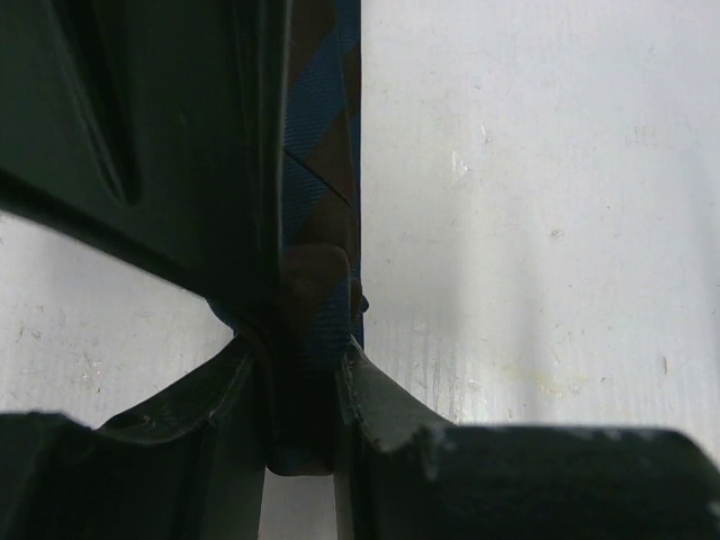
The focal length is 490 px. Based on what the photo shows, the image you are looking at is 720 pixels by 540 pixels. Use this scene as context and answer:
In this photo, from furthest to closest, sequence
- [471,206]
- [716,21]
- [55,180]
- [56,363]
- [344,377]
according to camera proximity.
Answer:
[716,21], [471,206], [56,363], [344,377], [55,180]

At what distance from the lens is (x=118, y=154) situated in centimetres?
6.5

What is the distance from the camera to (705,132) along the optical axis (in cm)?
20.0

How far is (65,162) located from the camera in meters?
0.06

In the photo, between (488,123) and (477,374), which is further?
(488,123)

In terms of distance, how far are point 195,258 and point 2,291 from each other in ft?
0.38

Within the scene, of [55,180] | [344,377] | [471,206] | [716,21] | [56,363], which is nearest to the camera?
[55,180]

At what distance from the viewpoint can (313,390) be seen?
117 millimetres

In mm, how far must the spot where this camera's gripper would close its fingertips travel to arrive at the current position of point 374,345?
29

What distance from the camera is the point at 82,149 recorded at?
0.06m

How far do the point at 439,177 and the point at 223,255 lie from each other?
113 millimetres

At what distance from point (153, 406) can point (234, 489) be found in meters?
0.02

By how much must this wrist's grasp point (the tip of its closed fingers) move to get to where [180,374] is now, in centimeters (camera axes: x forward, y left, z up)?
(0.6, 4.0, -1.5)

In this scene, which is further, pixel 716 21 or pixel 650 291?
pixel 716 21

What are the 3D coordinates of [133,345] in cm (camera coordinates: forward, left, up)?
(15.4, 7.5, -2.5)

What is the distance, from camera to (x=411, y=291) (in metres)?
0.17

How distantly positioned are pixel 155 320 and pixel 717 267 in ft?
0.66

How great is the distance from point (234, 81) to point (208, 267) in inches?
1.29

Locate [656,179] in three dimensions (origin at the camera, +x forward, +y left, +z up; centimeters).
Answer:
(19.2, -11.1, 3.4)

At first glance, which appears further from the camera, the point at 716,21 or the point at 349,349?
the point at 716,21

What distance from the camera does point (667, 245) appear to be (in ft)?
0.61

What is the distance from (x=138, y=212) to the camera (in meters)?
0.07

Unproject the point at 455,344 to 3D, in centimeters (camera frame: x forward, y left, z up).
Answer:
(16.9, -3.2, -2.6)

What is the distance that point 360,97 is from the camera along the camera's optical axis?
0.18 metres

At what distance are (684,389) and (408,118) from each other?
0.14 metres

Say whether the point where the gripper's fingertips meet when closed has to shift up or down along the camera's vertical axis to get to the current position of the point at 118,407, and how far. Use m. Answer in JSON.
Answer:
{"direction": "down", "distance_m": 0.026}

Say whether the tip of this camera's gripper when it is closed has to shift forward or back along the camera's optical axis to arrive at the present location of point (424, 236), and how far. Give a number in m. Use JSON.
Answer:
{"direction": "forward", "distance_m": 0.028}
